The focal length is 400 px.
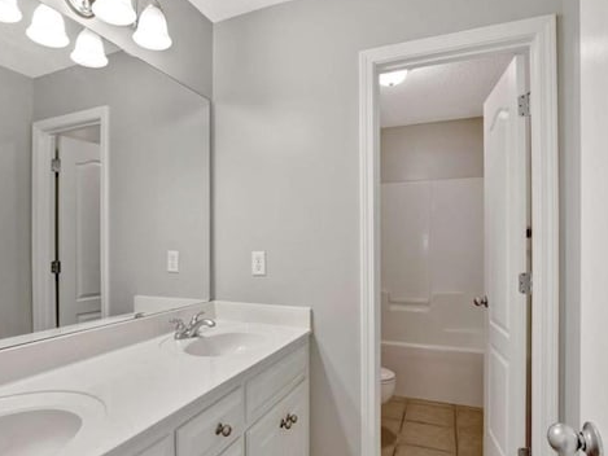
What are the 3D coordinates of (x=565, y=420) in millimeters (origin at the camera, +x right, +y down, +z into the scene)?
(955, 712, 1566)

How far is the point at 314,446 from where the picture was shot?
6.22ft

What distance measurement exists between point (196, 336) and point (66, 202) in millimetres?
779

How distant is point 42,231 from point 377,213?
1338 mm

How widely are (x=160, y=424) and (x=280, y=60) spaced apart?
173 centimetres

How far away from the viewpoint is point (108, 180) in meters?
1.52

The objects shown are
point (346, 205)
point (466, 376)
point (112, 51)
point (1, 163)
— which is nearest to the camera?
point (1, 163)

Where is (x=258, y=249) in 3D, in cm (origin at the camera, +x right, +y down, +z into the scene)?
(-24, 11, 202)

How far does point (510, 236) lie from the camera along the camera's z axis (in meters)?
1.91

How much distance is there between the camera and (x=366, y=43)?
1.87 m

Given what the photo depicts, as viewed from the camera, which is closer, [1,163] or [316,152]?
[1,163]

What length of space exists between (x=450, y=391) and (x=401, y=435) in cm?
82

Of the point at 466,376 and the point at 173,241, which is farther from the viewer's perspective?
the point at 466,376

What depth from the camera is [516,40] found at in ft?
5.48

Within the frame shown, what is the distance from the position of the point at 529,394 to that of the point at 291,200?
4.66 feet

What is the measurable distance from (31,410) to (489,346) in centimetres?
214

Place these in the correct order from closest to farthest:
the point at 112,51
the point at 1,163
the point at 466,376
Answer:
the point at 1,163 → the point at 112,51 → the point at 466,376

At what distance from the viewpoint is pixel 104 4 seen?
1359 millimetres

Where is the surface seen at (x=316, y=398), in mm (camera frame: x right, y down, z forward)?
(55, 815, 1900)

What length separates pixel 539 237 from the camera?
63.9 inches

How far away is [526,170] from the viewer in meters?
1.78

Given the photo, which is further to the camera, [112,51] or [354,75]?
[354,75]

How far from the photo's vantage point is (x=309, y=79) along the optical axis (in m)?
1.95
